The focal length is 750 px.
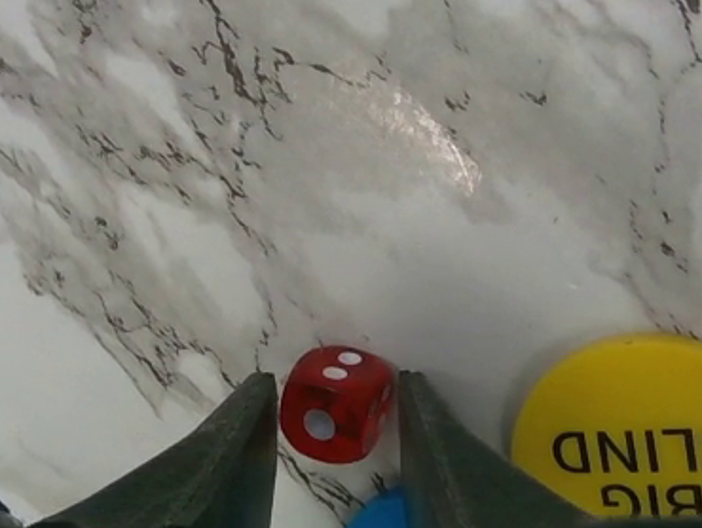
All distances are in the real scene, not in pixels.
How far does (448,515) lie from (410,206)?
73 mm

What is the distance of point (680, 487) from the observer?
12.9 centimetres

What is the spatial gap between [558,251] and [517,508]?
63 mm

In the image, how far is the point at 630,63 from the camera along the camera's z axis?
11.9 centimetres

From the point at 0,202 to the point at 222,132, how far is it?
67 mm

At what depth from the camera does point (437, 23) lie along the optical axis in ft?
0.425

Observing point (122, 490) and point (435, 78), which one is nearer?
point (122, 490)

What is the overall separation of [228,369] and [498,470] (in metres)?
0.090

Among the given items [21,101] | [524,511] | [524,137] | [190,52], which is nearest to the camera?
[524,511]

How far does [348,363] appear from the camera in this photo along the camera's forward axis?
0.149m

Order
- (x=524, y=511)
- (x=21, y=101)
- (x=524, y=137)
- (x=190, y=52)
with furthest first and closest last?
(x=21, y=101), (x=190, y=52), (x=524, y=137), (x=524, y=511)

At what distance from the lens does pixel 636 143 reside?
0.399ft

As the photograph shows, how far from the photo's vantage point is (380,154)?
0.140m

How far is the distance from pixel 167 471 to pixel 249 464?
1.5cm

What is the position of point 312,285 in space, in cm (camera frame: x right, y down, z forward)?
(-0.8, 0.5, 15.4)

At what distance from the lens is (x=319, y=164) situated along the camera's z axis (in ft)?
0.478

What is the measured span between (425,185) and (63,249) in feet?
0.303

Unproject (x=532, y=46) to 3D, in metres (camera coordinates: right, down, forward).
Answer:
(0.030, -0.036, 0.124)

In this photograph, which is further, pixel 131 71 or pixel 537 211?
pixel 131 71

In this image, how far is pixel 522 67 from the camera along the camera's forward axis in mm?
126

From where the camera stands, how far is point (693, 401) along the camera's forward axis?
124 millimetres

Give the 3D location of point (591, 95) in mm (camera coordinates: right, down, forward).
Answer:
(40, -28, 122)
